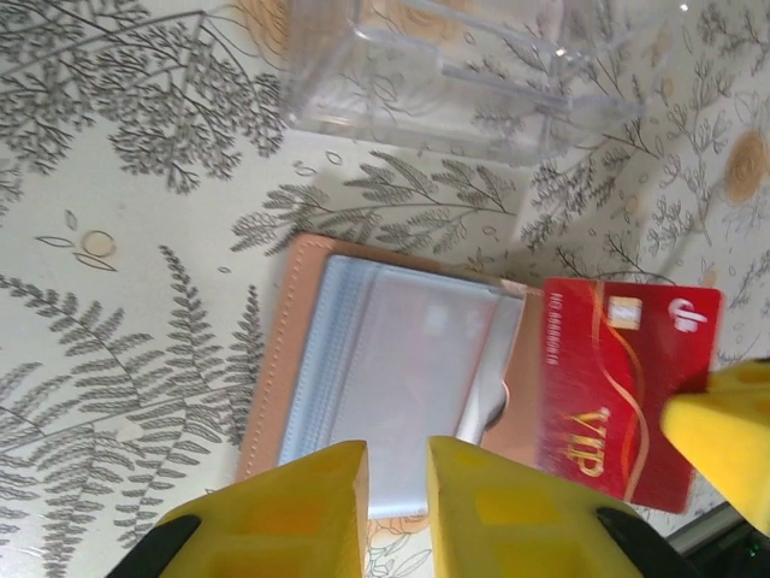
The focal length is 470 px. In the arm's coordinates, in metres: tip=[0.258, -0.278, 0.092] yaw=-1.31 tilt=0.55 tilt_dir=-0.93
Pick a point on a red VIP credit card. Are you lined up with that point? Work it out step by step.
Red VIP credit card: pixel (627, 346)
Going straight down, the gripper lands at: (291, 351)
Offset right in the image ≈ 0.101 m
Offset up in the image ≈ -0.002 m
Image right, in the arm's axes = (cos(yaw), sin(yaw)) = (cos(-1.31), sin(-1.31)) = (0.258, -0.966)
Image up, in the arm's axes = (-sin(yaw), cos(yaw)) = (0.966, 0.258)
Move = offset right * image right + offset up * image up = 0.101 * (0.258, -0.966) + (-0.002) * (0.966, 0.258) = (0.024, -0.098) m
New position = tip + move = (0.258, -0.278) + (0.024, -0.098) = (0.282, -0.376) m
Distance to move = sqrt(0.024^2 + (-0.098)^2) = 0.101 m
Lined up (within 0.02 m)? 0.101 >= 0.02, so no
